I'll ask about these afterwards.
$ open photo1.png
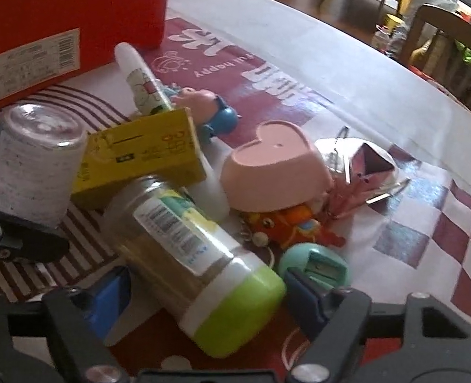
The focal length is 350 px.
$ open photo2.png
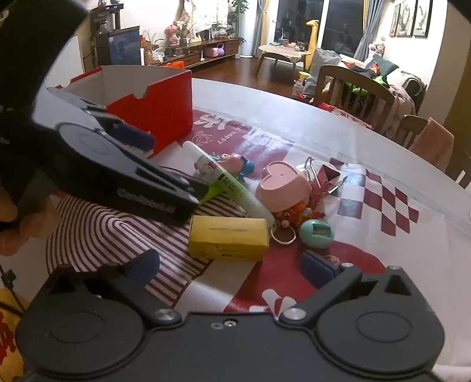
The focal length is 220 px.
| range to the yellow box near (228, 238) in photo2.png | 0.19 meters |
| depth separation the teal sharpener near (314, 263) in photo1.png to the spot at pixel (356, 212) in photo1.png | 0.06 meters |
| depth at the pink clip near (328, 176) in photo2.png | 0.23 meters |
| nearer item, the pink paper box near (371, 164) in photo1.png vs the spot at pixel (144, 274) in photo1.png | the spot at pixel (144, 274) in photo1.png |
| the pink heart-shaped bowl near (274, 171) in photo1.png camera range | 0.19 meters |
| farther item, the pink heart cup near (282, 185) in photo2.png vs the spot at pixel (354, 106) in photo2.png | the spot at pixel (354, 106) in photo2.png |
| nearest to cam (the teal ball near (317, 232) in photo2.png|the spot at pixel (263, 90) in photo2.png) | the teal ball near (317, 232) in photo2.png |
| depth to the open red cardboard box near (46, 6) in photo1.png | 0.20 meters |
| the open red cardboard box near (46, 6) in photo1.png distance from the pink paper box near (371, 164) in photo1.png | 0.24 meters |
